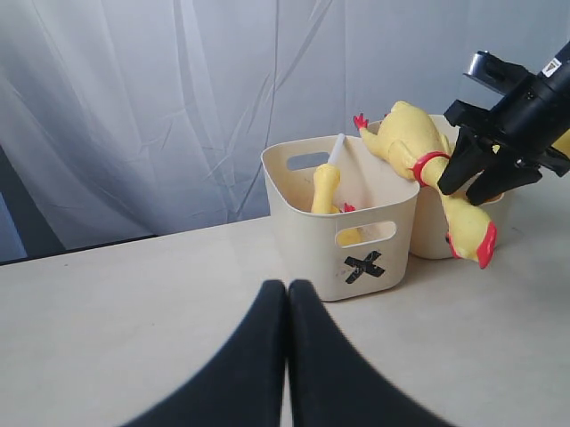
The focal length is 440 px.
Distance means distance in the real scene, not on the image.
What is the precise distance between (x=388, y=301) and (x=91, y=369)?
374mm

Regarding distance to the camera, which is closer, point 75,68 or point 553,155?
point 553,155

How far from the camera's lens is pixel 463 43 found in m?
0.873

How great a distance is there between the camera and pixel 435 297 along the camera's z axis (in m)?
0.586

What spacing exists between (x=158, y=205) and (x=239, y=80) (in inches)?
12.79

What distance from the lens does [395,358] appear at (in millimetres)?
503

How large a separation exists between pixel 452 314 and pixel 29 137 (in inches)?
31.70

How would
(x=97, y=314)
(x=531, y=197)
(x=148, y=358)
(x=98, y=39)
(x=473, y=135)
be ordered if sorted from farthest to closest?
(x=531, y=197) > (x=98, y=39) > (x=97, y=314) > (x=148, y=358) > (x=473, y=135)

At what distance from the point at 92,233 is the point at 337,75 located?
0.661 m

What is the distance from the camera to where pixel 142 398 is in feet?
1.555

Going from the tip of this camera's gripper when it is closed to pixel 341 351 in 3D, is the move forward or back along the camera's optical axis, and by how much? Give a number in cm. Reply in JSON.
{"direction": "back", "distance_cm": 3.8}

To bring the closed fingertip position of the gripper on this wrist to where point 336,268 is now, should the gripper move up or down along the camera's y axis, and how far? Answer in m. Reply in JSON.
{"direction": "down", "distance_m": 0.062}

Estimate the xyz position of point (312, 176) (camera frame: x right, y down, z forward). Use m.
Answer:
(0.048, -0.029, 0.754)

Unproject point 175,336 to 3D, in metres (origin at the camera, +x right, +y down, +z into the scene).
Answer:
(-0.135, 0.178, 0.549)

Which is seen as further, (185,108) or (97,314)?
(185,108)

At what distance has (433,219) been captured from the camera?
0.614 meters

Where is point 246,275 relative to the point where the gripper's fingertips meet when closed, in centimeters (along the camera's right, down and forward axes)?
(-5.8, 8.9, 52.8)

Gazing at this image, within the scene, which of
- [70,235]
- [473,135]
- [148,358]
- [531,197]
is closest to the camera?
[473,135]

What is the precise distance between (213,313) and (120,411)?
157mm

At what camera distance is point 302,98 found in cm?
84.6

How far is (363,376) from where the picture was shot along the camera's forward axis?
73mm

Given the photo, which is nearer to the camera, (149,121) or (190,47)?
(190,47)

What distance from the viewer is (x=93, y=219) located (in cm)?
100.2

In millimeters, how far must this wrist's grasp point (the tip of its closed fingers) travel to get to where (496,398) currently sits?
433

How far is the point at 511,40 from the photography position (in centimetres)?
89.7

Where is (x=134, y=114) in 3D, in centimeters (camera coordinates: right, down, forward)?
(-27.4, -14.6, 81.1)

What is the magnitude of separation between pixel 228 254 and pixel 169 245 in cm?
10.6
